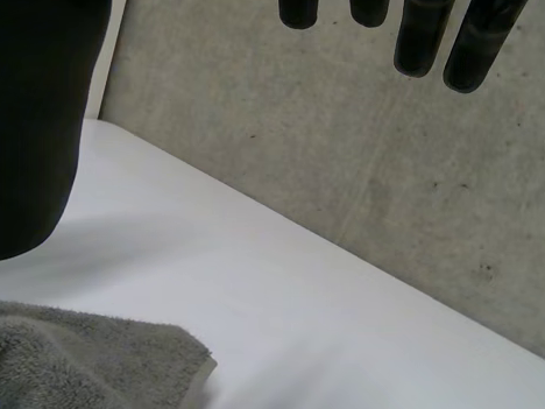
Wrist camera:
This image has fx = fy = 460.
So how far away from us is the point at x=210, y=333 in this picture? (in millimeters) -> That's 416 mm.
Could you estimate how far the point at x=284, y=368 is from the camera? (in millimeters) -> About 405 mm from the camera.
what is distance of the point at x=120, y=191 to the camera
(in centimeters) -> Somewhere near 64.4 cm.
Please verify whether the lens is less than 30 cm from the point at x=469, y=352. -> no
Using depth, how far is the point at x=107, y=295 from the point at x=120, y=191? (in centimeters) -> 25.2 cm or so.
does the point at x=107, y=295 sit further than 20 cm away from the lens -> yes
